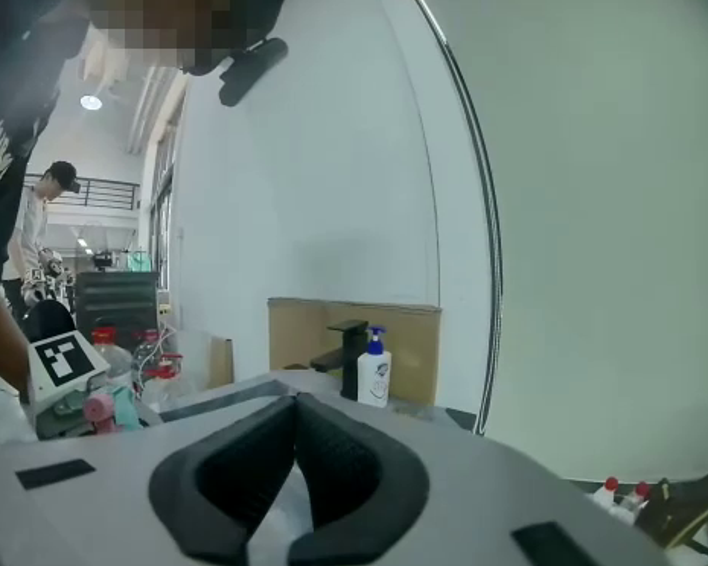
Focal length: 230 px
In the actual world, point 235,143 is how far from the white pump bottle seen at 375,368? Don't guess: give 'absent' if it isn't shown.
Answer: Approx. 1.287 m.
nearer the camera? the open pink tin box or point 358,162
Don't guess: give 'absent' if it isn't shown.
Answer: absent
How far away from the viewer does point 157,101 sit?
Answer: Approx. 2.892 m.
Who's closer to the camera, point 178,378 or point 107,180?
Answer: Point 178,378.
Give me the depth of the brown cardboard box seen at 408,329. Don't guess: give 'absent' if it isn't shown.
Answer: Approx. 0.506 m.
